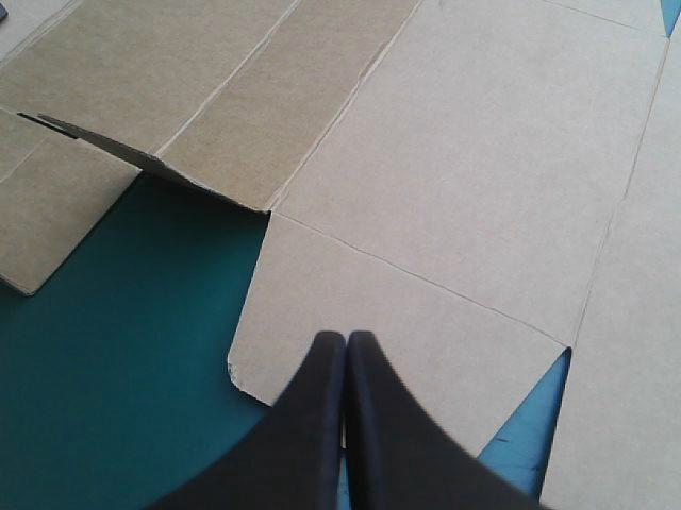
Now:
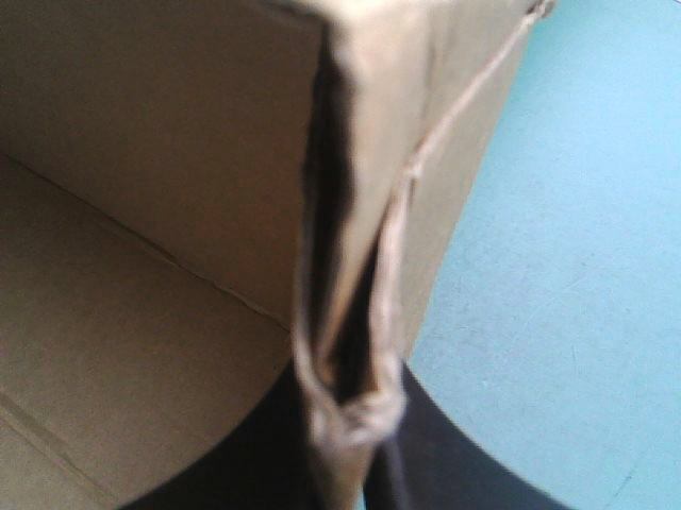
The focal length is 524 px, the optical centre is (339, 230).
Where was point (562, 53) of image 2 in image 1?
out of view
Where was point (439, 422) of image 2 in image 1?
on the gripper
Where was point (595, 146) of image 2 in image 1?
out of view
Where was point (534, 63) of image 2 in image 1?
out of view
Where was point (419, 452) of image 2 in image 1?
on the gripper
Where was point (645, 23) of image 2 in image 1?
out of view
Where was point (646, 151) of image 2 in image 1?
out of view
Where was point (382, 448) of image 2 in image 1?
on the gripper
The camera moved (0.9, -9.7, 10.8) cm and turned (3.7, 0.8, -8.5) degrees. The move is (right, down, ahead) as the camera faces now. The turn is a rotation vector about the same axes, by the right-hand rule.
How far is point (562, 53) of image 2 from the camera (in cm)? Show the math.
In image 1: out of view, so can't triangulate
Depth: about 38.9 cm
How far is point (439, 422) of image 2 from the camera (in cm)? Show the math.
In image 1: it moves with the camera, so can't triangulate
Depth: about 8.2 cm
